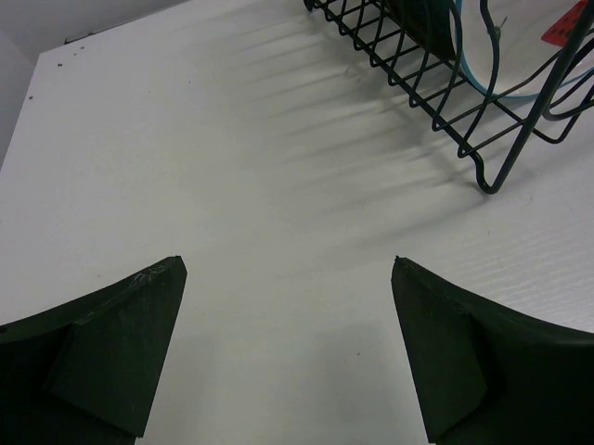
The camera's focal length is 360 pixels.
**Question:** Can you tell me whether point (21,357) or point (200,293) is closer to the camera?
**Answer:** point (21,357)

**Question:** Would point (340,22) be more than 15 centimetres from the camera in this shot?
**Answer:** yep

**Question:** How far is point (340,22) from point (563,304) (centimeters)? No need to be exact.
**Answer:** 30

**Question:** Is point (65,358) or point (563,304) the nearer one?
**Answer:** point (65,358)

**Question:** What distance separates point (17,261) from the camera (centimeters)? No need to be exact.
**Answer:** 29

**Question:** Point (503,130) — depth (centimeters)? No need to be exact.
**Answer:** 25

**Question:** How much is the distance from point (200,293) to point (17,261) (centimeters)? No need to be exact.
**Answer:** 17

